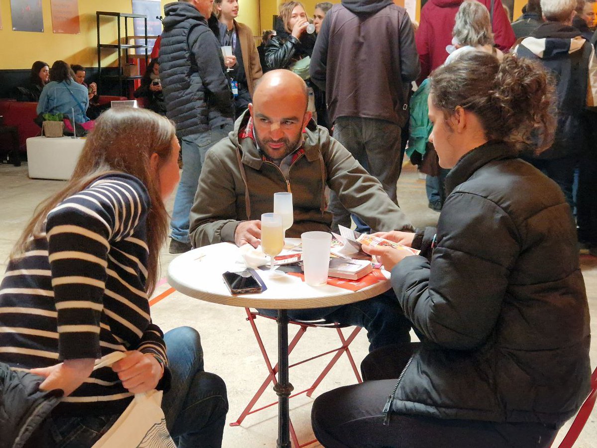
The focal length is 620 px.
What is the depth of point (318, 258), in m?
1.671
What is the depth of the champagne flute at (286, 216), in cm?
203.5
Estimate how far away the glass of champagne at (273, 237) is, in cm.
178.9
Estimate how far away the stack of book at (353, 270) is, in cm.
177.1
